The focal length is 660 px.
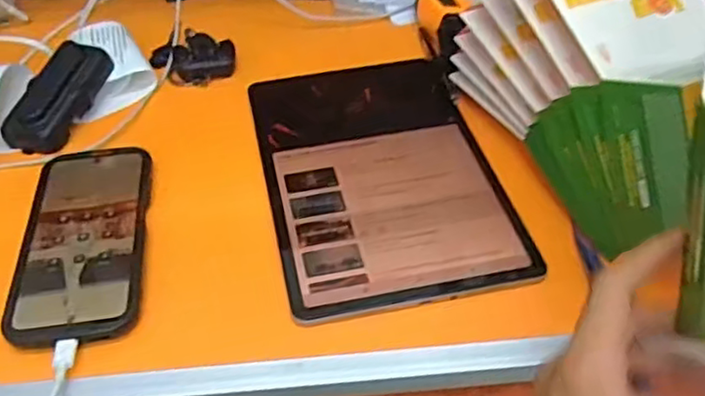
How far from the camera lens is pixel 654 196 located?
38.1 centimetres

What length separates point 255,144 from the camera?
508 mm

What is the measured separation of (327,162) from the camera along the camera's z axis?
496 mm

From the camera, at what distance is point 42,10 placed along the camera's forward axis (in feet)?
2.226

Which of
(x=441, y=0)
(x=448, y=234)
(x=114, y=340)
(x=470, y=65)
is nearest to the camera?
(x=114, y=340)

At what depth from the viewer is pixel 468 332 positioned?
0.400m

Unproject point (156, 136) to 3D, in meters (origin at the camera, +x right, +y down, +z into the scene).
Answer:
(-0.154, -0.048, 0.511)

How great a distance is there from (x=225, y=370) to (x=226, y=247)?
0.083 meters

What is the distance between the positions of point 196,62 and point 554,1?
307 millimetres

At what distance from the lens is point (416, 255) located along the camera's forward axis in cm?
43.1

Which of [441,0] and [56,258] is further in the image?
[441,0]

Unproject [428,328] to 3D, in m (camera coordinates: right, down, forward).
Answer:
(0.046, 0.079, 0.403)

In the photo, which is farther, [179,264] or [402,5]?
[402,5]

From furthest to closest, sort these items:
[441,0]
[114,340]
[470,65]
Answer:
[441,0]
[470,65]
[114,340]

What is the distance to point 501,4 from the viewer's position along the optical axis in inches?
18.44

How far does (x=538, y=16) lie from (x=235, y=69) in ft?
0.903

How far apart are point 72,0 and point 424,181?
1.521 ft

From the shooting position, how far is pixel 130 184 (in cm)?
47.1

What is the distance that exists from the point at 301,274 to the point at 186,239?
0.082 m

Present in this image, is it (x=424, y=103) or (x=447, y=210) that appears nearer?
(x=447, y=210)

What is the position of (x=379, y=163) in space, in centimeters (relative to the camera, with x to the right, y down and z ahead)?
(2.0, -2.6, 49.6)

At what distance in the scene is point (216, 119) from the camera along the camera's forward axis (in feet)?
1.743
